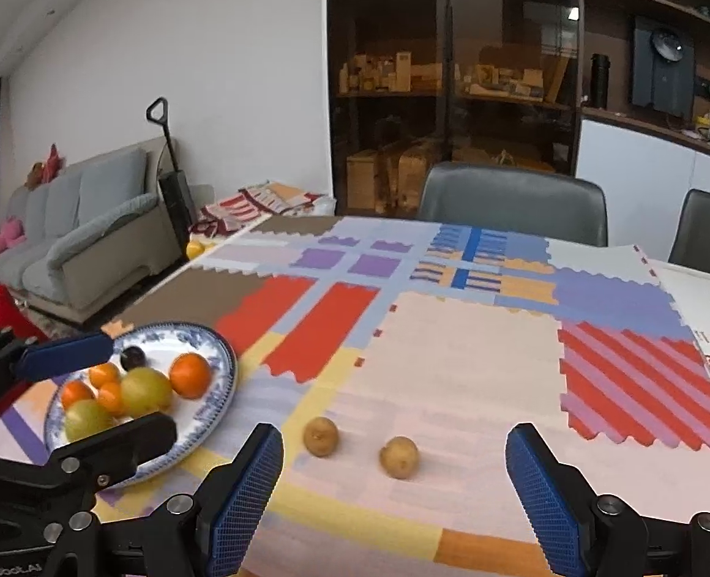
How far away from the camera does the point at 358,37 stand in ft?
3.909

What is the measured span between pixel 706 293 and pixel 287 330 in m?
0.637

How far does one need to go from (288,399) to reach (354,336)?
102mm

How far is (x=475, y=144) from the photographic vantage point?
121.6 centimetres

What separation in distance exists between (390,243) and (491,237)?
172mm

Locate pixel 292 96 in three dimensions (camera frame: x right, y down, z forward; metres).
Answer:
(-0.301, -0.884, 1.569)

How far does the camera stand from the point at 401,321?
39.6 cm

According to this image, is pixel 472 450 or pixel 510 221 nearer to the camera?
pixel 472 450

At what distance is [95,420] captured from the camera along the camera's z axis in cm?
23.8

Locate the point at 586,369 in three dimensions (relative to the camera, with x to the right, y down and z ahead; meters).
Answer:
(0.219, 0.073, 0.305)

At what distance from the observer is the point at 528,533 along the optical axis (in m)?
0.179

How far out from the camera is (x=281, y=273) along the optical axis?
0.518 metres

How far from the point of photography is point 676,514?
15.6cm

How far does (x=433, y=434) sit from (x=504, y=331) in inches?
6.23

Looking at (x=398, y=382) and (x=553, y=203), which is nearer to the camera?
(x=398, y=382)

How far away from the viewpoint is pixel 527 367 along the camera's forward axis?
12.43 inches

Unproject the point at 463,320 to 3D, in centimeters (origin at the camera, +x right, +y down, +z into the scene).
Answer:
(11.6, 3.3, 39.1)

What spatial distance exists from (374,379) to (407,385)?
3.0 centimetres

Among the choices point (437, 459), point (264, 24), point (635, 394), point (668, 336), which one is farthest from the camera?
point (264, 24)

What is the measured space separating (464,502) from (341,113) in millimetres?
1319

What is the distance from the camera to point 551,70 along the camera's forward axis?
96.3 cm

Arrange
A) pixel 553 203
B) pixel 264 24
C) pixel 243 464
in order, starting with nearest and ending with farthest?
pixel 243 464 < pixel 553 203 < pixel 264 24

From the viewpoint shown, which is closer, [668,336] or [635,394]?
[635,394]
